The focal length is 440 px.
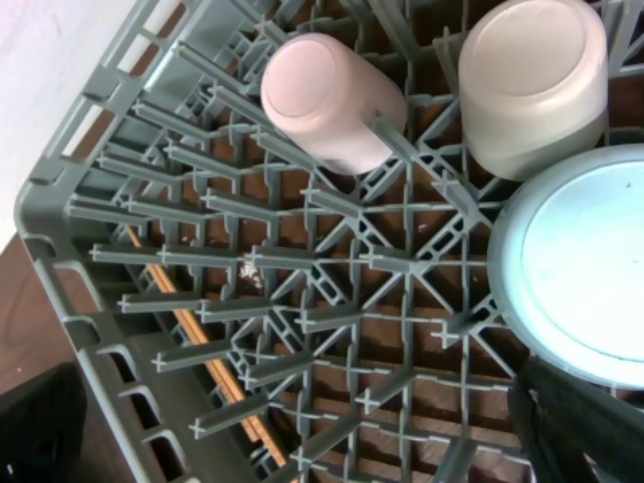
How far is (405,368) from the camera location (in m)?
0.293

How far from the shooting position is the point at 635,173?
0.603ft

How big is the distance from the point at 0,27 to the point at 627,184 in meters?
0.476

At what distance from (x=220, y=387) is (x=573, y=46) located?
0.319 metres

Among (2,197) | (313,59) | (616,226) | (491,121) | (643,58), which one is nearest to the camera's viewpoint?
(616,226)

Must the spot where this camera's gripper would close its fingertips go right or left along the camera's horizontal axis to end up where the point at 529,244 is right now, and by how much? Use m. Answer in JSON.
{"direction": "right", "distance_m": 0.098}

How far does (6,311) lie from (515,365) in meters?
0.584

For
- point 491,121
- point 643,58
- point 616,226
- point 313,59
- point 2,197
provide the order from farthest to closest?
1. point 2,197
2. point 643,58
3. point 313,59
4. point 491,121
5. point 616,226

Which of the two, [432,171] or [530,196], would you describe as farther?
[432,171]

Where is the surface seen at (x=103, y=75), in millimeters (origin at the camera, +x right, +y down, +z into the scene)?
(-178, -135, 341)

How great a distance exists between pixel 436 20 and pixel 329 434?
288 mm

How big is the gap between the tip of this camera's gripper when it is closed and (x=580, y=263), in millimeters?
152

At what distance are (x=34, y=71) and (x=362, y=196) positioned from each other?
353 millimetres

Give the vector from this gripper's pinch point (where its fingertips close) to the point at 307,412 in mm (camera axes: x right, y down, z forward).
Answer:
(-4, 93, 230)

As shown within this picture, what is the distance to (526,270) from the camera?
199 mm

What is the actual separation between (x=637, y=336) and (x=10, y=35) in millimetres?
503

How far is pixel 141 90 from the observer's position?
14.47 inches

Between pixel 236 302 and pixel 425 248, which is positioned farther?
pixel 236 302

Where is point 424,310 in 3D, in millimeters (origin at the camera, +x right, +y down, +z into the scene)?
(69, 47, 299)

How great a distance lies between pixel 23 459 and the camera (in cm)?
7.6

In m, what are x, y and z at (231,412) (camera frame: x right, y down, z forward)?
(-0.064, 0.120, 0.302)

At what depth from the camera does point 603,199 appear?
0.618ft

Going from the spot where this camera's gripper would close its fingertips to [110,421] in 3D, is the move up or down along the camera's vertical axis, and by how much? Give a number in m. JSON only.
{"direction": "down", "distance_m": 0.092}

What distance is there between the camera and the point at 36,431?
7.6 centimetres

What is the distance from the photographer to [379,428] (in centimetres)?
30.3

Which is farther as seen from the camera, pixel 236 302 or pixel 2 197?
pixel 2 197

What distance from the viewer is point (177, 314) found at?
372 mm
